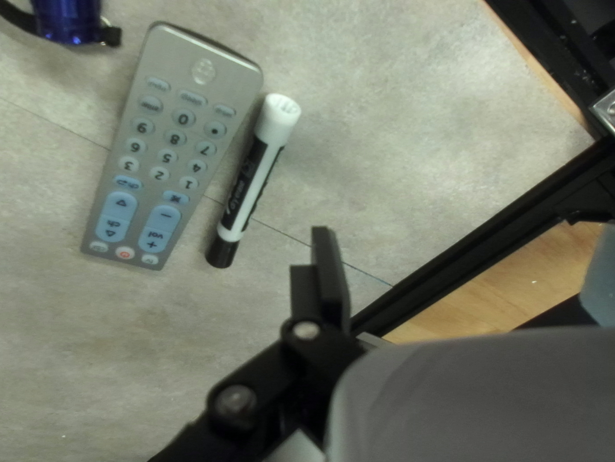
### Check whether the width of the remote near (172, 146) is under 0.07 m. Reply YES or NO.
YES

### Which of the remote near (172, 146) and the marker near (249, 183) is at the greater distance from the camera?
the marker

